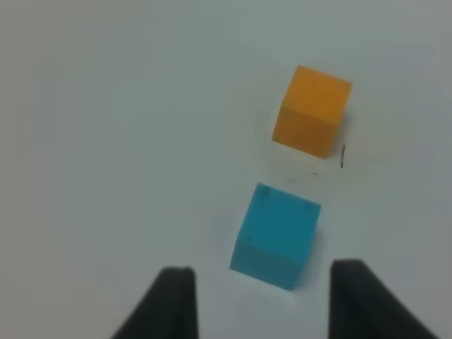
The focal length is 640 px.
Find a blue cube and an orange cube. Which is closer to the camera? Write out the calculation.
Blue cube: at (276, 233), depth ≈ 36.1 cm
Orange cube: at (314, 110), depth ≈ 41.9 cm
Depths: 36.1 < 41.9
Closer: blue cube
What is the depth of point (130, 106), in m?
0.45
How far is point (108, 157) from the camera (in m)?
0.42
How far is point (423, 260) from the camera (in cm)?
40.6
